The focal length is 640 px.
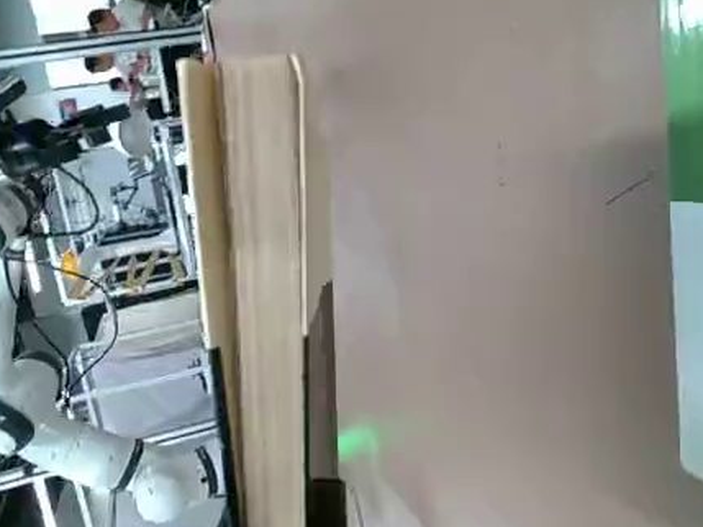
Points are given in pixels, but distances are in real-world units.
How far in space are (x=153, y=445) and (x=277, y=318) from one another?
124.9 cm

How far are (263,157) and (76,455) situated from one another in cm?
115.3

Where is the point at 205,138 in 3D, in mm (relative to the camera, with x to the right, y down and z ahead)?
(-24, -20, 102)

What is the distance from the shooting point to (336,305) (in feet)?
3.365

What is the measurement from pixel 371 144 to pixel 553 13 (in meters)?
0.356

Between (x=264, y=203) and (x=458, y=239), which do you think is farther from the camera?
(x=458, y=239)

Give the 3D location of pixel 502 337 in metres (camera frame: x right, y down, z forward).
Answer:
(0.123, 0.062, 0.524)

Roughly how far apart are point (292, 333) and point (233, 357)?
0.011 m

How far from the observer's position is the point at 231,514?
0.114 m

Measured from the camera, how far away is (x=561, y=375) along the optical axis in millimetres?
451

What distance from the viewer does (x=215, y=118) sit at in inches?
4.02

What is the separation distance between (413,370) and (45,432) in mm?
673

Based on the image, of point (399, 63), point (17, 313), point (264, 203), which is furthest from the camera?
point (17, 313)

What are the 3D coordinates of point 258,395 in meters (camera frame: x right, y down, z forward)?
(-0.016, 0.023, 0.110)

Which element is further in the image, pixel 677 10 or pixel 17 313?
pixel 17 313

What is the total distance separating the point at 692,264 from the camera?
0.268 meters

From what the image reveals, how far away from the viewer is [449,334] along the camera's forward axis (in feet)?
2.033

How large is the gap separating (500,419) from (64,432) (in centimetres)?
82.9

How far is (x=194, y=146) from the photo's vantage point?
10.2 cm

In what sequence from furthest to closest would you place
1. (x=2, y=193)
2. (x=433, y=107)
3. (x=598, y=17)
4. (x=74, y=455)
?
1. (x=74, y=455)
2. (x=2, y=193)
3. (x=433, y=107)
4. (x=598, y=17)

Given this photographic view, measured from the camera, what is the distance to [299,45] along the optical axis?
0.935m

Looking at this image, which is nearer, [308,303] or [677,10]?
[308,303]

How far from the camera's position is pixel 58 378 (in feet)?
3.399
